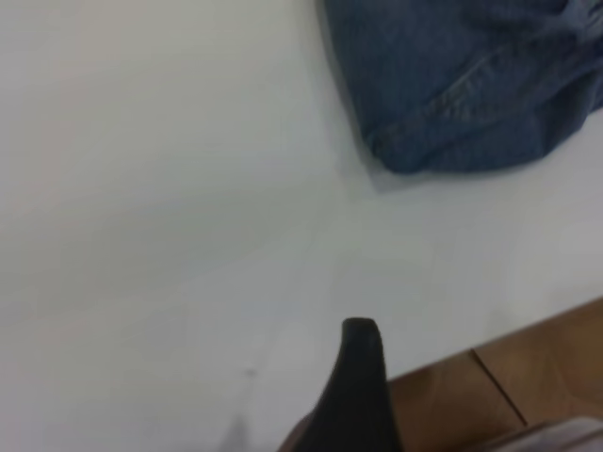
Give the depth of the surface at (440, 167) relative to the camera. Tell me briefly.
Roughly 0.45 m from the viewpoint.

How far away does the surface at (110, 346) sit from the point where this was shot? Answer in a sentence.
I'd estimate 0.40 m.

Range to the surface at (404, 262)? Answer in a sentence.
The surface at (404, 262) sits about 0.45 m away.

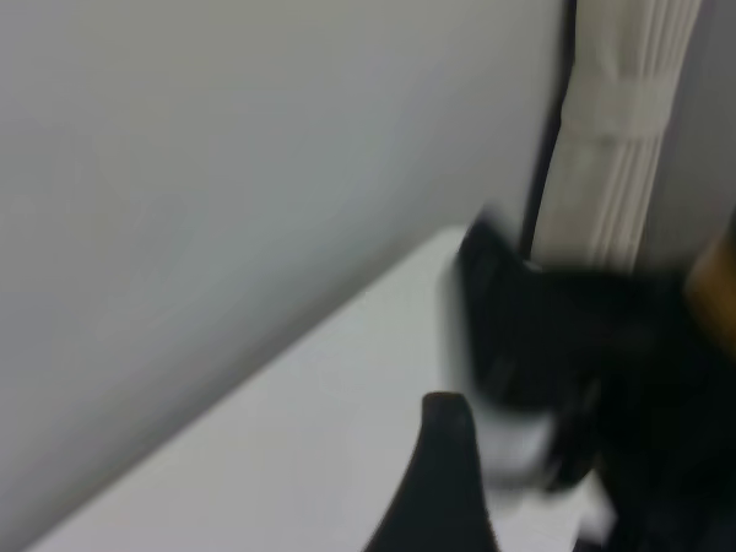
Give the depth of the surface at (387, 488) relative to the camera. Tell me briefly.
Roughly 0.69 m from the viewpoint.

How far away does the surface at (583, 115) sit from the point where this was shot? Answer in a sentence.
I'd estimate 1.37 m.

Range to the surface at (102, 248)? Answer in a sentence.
The surface at (102, 248) sits about 0.65 m away.

